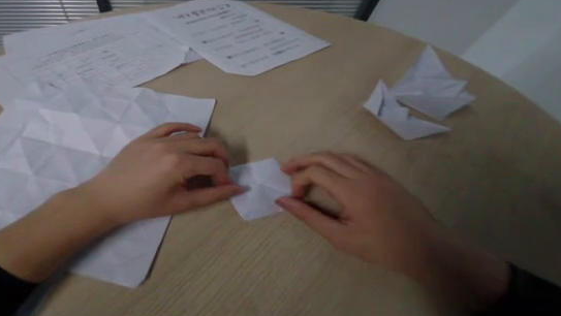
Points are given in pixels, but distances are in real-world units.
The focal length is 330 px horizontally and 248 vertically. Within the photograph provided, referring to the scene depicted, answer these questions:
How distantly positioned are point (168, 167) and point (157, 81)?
23.7 cm

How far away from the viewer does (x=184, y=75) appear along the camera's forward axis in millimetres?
456

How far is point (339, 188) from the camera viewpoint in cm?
33.1

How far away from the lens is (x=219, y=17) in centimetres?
57.4

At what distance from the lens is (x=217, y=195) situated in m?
0.324

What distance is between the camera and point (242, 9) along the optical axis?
1.958ft

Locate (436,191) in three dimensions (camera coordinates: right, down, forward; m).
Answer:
(0.155, 0.041, 0.409)

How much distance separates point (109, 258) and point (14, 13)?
1.466 meters

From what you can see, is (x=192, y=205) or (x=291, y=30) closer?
(x=192, y=205)

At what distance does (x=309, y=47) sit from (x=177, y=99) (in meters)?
0.274

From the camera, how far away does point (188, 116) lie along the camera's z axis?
15.97 inches

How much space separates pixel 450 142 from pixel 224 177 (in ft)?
0.964

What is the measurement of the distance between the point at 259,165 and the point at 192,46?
11.74 inches

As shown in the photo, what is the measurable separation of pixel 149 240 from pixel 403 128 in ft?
1.110

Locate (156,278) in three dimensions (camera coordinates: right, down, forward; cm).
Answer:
(-10.7, 13.8, 29.3)

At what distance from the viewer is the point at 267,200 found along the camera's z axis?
0.359 meters

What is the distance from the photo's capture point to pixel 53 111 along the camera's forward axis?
35.0cm

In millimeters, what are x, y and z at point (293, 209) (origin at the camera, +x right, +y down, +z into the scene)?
(9, 64, 347)

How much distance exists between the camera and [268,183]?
0.374m
